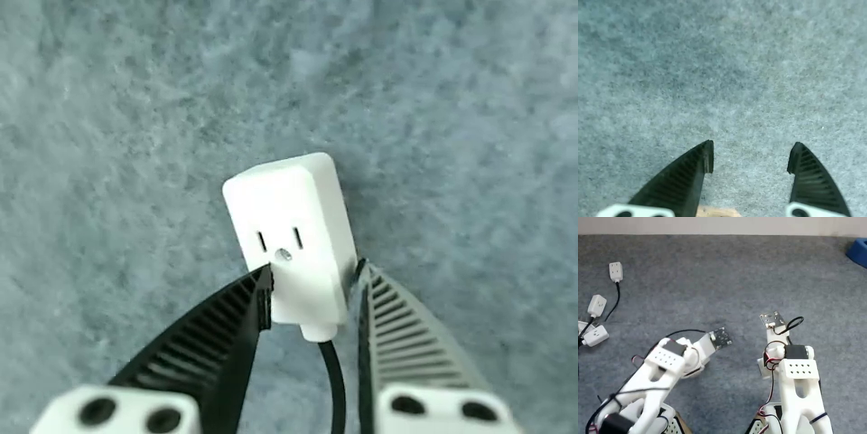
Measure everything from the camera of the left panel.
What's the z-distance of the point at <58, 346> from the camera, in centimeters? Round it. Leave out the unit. 16
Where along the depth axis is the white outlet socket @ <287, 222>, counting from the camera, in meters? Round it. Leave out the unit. 0.12
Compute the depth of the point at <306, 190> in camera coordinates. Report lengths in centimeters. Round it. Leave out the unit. 11
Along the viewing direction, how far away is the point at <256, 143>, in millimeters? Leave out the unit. 126
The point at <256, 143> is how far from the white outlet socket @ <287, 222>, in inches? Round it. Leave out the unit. 1
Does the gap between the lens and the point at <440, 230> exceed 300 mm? no
